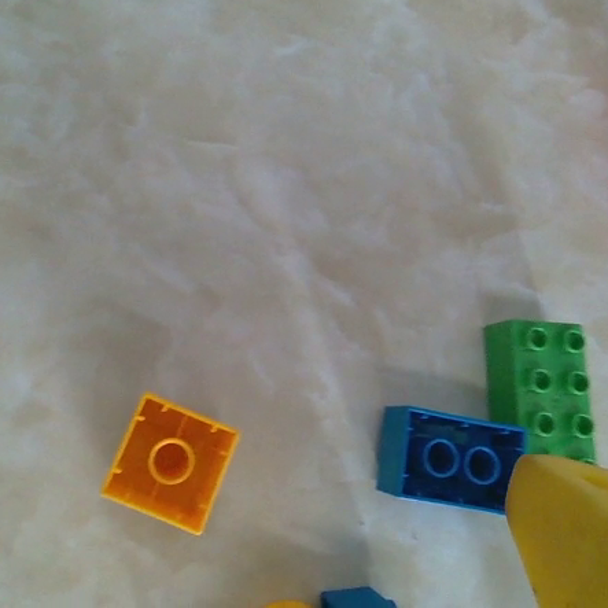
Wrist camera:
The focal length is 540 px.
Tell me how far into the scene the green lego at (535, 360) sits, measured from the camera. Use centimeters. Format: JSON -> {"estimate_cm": 20.8}
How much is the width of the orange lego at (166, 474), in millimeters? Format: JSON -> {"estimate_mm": 32}
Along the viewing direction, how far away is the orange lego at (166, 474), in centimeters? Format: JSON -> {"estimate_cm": 16.1}
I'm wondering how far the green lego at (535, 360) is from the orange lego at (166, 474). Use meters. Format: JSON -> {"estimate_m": 0.148}
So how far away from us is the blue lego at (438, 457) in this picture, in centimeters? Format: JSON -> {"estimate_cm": 19.5}
